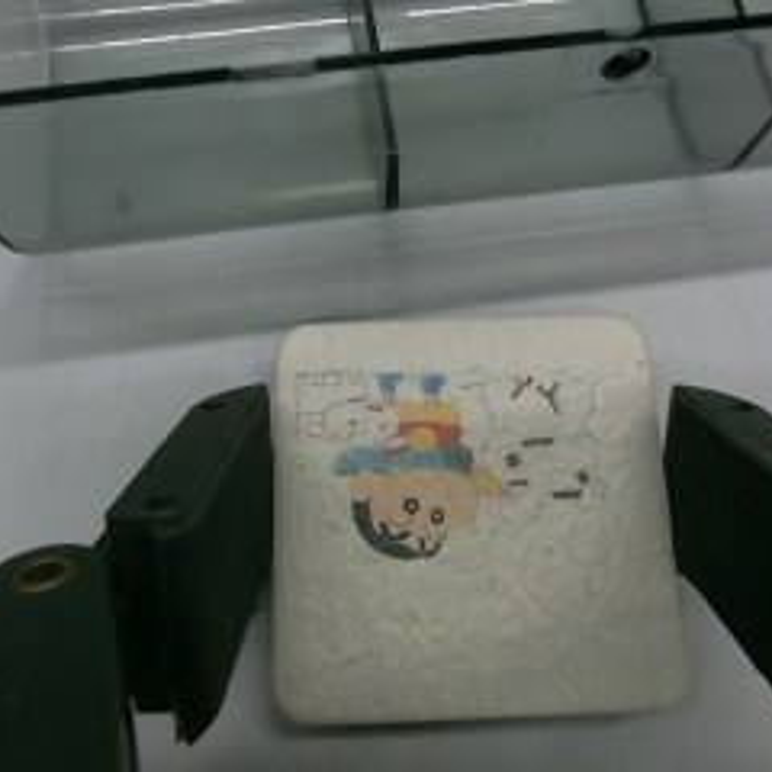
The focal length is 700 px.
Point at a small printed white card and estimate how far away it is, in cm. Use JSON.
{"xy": [474, 580], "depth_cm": 8.6}
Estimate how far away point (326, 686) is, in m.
0.083
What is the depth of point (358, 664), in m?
0.083
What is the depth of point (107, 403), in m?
0.115
